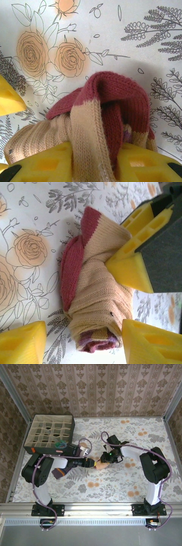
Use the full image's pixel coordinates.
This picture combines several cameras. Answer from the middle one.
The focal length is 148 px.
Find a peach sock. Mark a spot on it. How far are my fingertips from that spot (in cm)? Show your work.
Where the fingertips would meet: at (82, 327), depth ≈ 9.4 cm
Peach sock: at (99, 291), depth ≈ 10.4 cm
Ahead = object depth - fingertip depth = 10.4 - 9.4 = 1.0 cm
Right of the fingertips ≈ 1.2 cm
Down from the fingertips ≈ -2.1 cm
Total distance = √(ahead² + right² + down²) = √(1.0² + 1.2² + (-2.1)²) = 2.6 cm
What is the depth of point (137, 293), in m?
0.23
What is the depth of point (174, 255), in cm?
9.0
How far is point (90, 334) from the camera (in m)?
0.10
